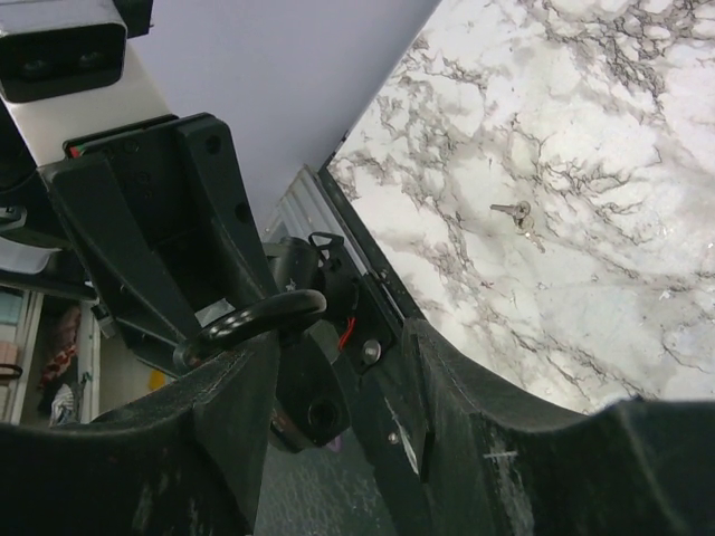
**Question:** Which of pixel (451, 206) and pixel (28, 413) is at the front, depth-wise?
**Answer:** Pixel (451, 206)

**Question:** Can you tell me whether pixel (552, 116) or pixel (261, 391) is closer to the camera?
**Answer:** Pixel (261, 391)

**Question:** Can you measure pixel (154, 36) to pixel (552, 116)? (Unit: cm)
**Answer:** 48.5 centimetres

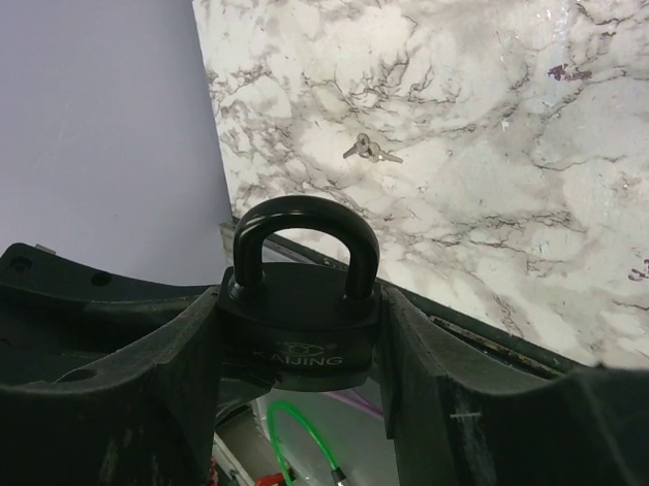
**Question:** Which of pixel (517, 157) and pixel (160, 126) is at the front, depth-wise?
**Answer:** Pixel (517, 157)

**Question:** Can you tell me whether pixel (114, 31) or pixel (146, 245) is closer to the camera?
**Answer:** Pixel (114, 31)

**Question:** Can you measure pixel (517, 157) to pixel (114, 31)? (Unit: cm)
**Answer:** 57.3 centimetres

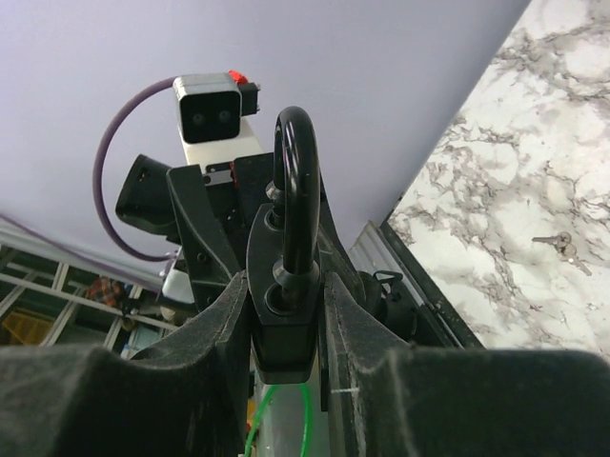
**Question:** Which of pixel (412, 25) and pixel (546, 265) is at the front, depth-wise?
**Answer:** Pixel (546, 265)

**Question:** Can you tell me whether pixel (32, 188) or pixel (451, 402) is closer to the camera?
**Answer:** Pixel (451, 402)

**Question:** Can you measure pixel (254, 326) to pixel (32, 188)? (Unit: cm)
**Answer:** 72.6 centimetres

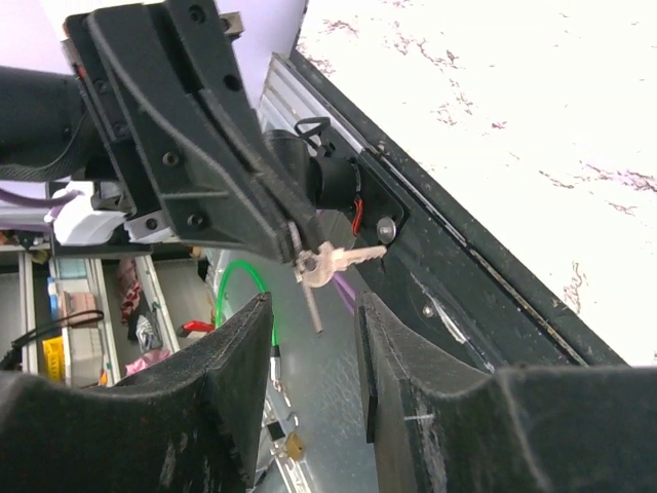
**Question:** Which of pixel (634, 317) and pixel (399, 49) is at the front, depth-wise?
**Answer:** Pixel (634, 317)

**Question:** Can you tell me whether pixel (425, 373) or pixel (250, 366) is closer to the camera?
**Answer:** Pixel (425, 373)

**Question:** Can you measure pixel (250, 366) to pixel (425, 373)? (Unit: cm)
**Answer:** 5.0 centimetres

